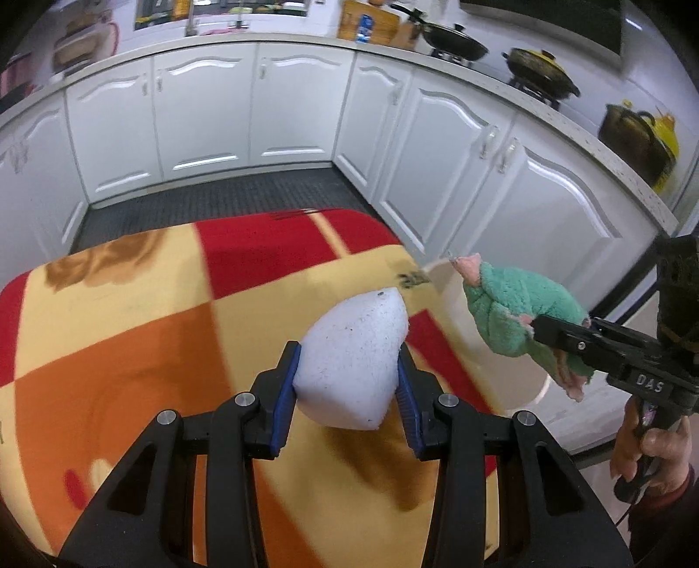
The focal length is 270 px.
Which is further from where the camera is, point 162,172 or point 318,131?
point 318,131

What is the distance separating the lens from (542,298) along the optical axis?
0.455ft

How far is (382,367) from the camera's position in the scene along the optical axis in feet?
0.316

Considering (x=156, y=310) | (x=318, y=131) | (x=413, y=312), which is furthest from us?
(x=318, y=131)

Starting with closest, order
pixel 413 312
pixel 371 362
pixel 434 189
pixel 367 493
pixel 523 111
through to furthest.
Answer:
pixel 371 362 → pixel 367 493 → pixel 413 312 → pixel 523 111 → pixel 434 189

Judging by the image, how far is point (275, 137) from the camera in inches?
45.57

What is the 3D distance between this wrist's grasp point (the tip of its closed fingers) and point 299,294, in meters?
0.107

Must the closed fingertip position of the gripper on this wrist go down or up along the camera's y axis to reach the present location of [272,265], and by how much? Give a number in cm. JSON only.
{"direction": "up", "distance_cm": 5.4}

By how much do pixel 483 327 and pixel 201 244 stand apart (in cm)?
25.7

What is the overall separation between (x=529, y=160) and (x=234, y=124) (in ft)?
3.849

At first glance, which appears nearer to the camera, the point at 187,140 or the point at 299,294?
the point at 299,294

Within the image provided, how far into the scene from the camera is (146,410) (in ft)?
0.442

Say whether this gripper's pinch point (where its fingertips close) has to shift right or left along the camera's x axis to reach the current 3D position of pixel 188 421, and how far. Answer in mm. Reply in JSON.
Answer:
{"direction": "left", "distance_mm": 51}

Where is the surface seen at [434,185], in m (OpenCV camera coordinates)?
(0.290, -0.330, 0.810)

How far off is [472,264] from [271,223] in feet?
0.679

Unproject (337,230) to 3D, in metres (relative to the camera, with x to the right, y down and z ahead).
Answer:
(-0.010, -0.060, 0.289)

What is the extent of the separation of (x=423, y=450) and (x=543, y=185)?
2.196 ft

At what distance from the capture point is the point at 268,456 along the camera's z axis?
65mm

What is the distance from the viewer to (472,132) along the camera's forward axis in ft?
1.996

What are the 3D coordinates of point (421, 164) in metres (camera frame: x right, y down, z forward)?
(0.259, -0.417, 0.832)

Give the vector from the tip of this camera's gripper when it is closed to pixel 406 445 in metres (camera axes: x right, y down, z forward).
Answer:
(0.042, 0.078, 0.031)

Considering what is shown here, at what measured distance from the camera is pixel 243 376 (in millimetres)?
172

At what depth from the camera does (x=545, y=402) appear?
484 millimetres

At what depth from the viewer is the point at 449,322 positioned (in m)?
0.243

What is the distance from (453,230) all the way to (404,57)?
658 mm

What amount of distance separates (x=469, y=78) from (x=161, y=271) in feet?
2.661
